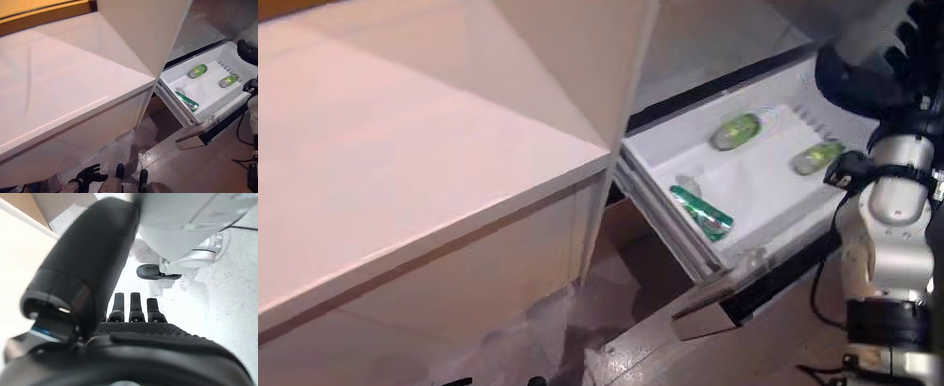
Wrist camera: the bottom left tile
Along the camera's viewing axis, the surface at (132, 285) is 58.1 centimetres out.
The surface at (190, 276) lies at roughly 55.6 centimetres from the camera.
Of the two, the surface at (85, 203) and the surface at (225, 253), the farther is the surface at (85, 203).
